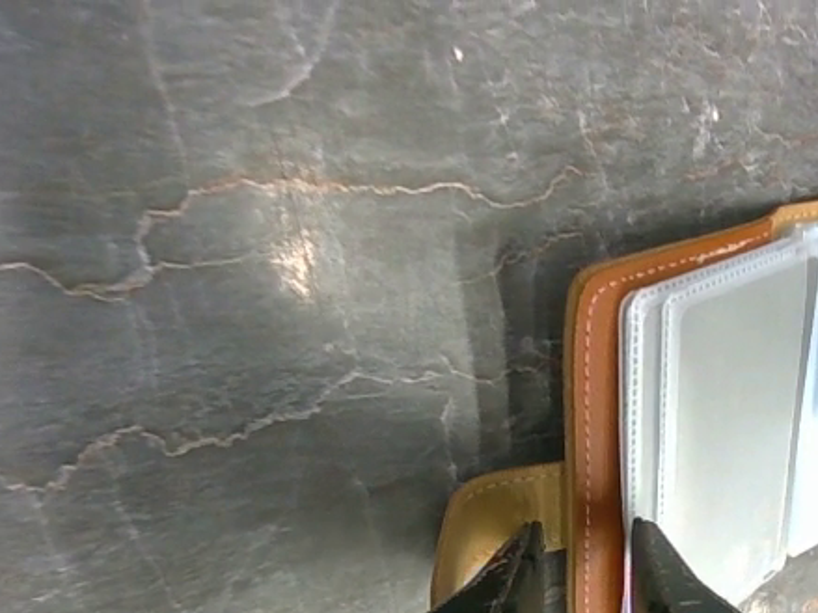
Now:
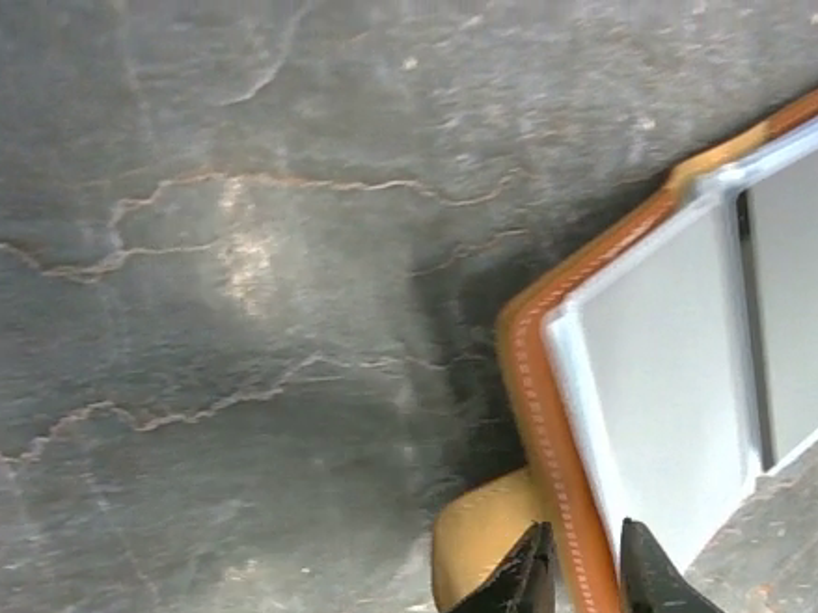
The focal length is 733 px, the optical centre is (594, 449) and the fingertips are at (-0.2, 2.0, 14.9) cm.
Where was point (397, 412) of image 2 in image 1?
[442, 429]
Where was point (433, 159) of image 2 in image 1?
[482, 158]
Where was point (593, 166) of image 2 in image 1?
[654, 162]
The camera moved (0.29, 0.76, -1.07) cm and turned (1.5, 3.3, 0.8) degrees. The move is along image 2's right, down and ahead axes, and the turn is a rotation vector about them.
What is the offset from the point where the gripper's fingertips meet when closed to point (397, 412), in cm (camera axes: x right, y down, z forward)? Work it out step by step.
Same point in image 1: (442, 429)
Lens distortion: small
Corrected for the turn = (442, 429) rotated by (-1.5, -3.3, -0.8) degrees = (397, 451)
Shift in y = 451 - 412 = 39 px
Pixels from centre = 451 - 449 = 2 px
Depth = (focal length * move down - pixels from centre * move ahead) / shift = (733 * 0.76 - 2 * (-1.07)) / 39 = (557.08 - (-2.14)) / 39 = 559.22 / 39 = 14.3 cm
Right of the camera = (x - centre x) * depth / focal length = (397 - 594) * 14.3 / 733 = -3.8 cm
Down from the camera = (y - centre y) * depth / focal length = (412 - 449) * 14.3 / 733 = -0.7 cm
Offset = (right, down, depth) - fingertips = (-3.8, -0.7, 14.3) - (-0.2, 2.0, 14.9) = (-3.6, -2.7, -0.6) cm
Would closing now pinch that exact spot? no
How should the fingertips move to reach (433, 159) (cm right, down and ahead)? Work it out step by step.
Same point in image 1: (482, 158)
Lens distortion: small
Corrected for the turn = (482, 158) rotated by (-1.5, -3.3, -0.8) degrees = (436, 179)
Shift in y = 179 - 159 = 20 px
Pixels from centre = 179 - 449 = -270 px
Depth = (focal length * move down - pixels from centre * move ahead) / shift = (733 * 0.76 - (-270) * (-1.07)) / 20 = (557.08 - 288.9) / 20 = 268.18 / 20 = 13.4 cm
Right of the camera = (x - centre x) * depth / focal length = (433 - 594) * 13.4 / 733 = -2.9 cm
Down from the camera = (y - centre y) * depth / focal length = (159 - 449) * 13.4 / 733 = -5.3 cm
Offset = (right, down, depth) - fingertips = (-2.9, -5.3, 13.4) - (-0.2, 2.0, 14.9) = (-2.7, -7.3, -1.5) cm
Would closing now pinch that exact spot? no
